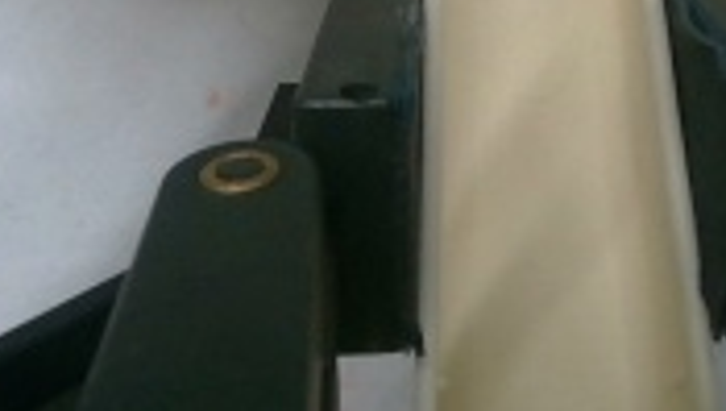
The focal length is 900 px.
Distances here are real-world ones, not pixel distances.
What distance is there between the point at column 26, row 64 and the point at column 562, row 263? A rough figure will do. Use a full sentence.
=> The direct distance between the point at column 26, row 64 and the point at column 562, row 263 works out to 99 mm.
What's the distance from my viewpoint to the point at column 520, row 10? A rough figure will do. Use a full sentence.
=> The z-distance from the camera to the point at column 520, row 10 is 98 mm.
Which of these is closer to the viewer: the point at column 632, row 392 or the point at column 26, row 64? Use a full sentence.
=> For the point at column 632, row 392 versus the point at column 26, row 64, closer to the camera is the point at column 632, row 392.
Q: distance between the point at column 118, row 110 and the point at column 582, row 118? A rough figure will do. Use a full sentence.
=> The distance from the point at column 118, row 110 to the point at column 582, row 118 is 83 mm.
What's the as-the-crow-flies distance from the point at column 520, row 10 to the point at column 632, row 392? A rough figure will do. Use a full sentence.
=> The real-world distance between the point at column 520, row 10 and the point at column 632, row 392 is approximately 42 mm.
